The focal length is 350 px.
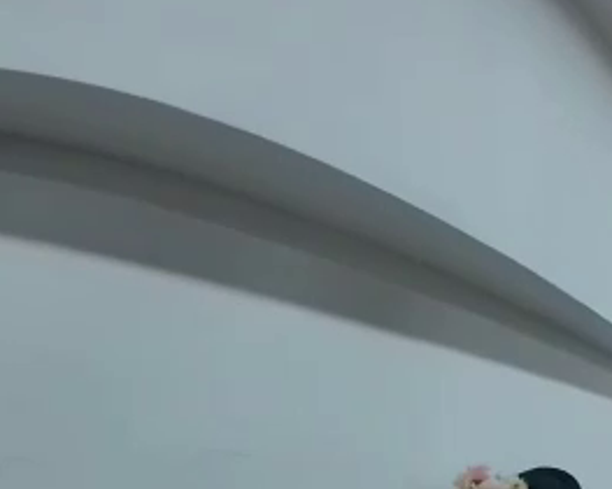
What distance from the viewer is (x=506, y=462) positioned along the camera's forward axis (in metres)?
0.680

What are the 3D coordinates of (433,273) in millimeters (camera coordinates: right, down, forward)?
(292, 57, 784)

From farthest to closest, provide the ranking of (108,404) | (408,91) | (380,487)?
(408,91) > (380,487) > (108,404)

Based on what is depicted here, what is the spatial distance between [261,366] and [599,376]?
123.9 centimetres

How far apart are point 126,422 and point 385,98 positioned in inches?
26.78

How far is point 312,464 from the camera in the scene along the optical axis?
0.540 m

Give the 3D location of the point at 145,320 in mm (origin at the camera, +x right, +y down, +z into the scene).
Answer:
(-257, 106, 549)

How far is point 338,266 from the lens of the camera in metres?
0.700

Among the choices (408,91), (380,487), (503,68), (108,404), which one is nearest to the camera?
(108,404)

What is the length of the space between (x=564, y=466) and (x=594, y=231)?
2.511 ft

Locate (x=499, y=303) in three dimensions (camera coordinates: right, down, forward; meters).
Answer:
(0.508, 0.133, 0.837)

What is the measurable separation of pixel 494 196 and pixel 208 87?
0.549m

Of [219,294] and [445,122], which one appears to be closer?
[219,294]

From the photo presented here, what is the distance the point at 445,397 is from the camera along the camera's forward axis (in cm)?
68.3

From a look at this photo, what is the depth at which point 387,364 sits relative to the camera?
66.3 cm

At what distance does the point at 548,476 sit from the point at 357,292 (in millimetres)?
733

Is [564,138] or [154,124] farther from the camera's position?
[564,138]

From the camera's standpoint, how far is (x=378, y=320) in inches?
27.13

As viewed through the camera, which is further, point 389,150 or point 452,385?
point 452,385

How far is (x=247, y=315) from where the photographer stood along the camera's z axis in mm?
607

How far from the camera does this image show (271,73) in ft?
1.842

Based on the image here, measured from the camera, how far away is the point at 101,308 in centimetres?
53.4

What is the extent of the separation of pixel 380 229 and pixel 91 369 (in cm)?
54.6
